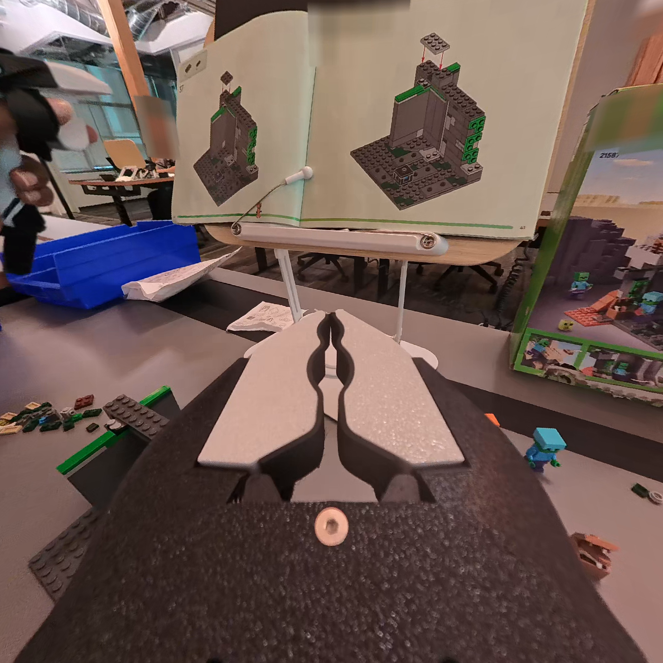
**Question:** in the picture how much farther away point <593, 251> is than point <615, 502>
Roughly is fine.
**Answer:** ~5 cm

**Question:** What's the depth to point <136, 471>? Roughly is fine.
**Answer:** ~6 cm

**Question:** Estimate the distance from the camera to point <510, 49>. Roughly is fine.
**Answer:** ~20 cm

**Question:** Estimate the true distance between point <210, 240> and point <615, 502>. Roughly is fine.
**Answer:** ~430 cm

**Question:** By what amount is point <210, 240> deeper than point <566, 163>? Roughly is fine.
**Answer:** ~172 cm

**Question:** depth from camera for point <324, 479>
Roughly is fine.
**Answer:** ~24 cm

